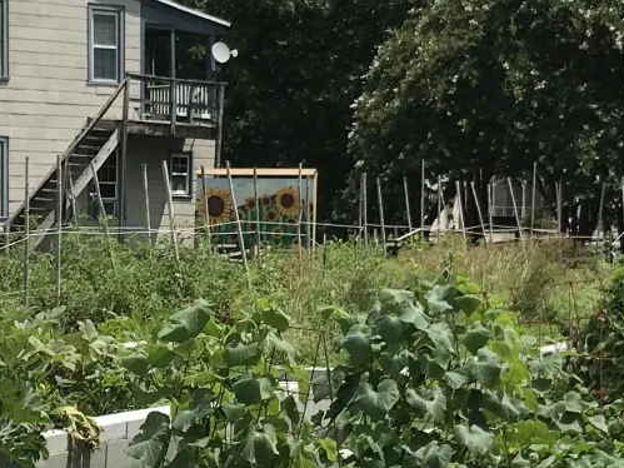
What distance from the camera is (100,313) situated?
1379 centimetres

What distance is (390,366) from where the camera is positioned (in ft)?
23.8

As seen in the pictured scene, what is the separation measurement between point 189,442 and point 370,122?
96.6ft

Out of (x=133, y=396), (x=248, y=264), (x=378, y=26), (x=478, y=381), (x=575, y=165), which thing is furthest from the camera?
(x=378, y=26)

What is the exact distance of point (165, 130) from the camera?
3629 centimetres

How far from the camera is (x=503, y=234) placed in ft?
75.5

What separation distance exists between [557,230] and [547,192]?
1475 centimetres

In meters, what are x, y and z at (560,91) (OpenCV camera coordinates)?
(4.29, -2.45, 33.50)

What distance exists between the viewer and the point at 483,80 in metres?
34.0

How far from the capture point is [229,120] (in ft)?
158

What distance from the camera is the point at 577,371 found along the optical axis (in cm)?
1089

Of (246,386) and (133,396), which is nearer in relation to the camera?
(246,386)

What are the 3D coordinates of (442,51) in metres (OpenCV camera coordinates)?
(2.29, -3.23, 34.27)

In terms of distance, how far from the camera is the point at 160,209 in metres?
37.5

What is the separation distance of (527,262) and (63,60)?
18.7 metres

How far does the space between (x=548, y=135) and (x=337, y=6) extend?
14.0 meters

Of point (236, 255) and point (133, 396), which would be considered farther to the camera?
point (236, 255)

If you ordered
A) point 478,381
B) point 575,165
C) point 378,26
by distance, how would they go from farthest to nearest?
point 378,26 > point 575,165 > point 478,381

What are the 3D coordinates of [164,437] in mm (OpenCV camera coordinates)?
(-477, 656, 6133)

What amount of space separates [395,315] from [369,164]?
29.3m

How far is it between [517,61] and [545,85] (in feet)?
2.25

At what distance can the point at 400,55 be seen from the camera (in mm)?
35547

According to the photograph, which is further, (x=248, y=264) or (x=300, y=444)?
(x=248, y=264)
